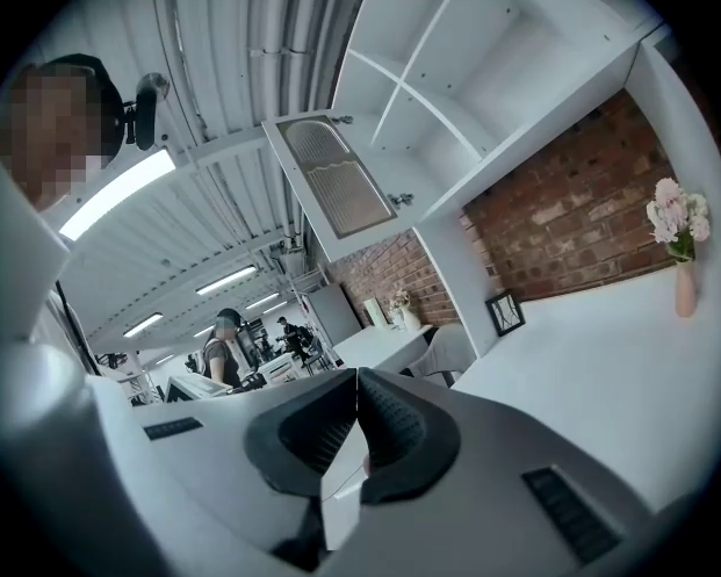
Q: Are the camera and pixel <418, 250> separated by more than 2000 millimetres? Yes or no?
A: No
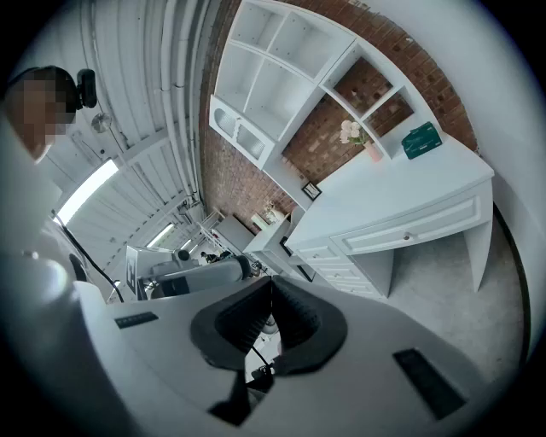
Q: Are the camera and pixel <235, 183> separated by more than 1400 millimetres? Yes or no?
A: Yes
